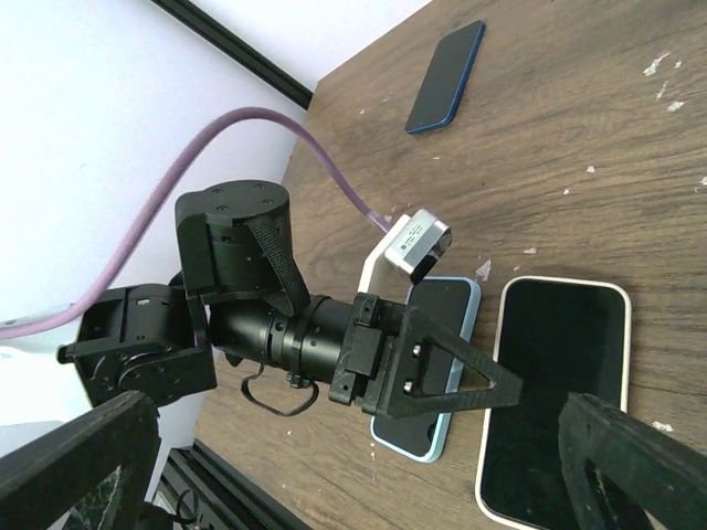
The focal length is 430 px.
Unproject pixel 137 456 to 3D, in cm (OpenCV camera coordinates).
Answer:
(-4.4, 3.9, 8.7)

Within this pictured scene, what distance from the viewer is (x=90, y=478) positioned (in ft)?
0.24

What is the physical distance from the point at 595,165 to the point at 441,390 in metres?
0.21

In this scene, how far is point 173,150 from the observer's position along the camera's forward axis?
761 millimetres

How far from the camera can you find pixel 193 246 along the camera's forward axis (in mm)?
246

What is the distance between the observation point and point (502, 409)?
0.960 feet

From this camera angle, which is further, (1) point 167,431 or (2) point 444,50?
(1) point 167,431

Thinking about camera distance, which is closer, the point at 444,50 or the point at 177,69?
the point at 444,50

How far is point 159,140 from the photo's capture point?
746 millimetres

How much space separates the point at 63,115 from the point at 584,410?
31.62 inches

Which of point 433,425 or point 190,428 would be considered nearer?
point 433,425

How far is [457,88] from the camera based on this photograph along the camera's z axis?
1.588 feet

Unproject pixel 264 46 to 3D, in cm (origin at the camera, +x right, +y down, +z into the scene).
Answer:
(-16.7, -42.1, 82.7)

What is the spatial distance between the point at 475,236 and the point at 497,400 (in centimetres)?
17.9

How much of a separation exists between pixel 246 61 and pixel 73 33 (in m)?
0.29

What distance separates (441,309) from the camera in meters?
0.37

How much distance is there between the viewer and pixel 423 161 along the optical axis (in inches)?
19.46

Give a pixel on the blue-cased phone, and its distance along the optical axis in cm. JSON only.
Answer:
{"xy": [455, 299], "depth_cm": 36.2}
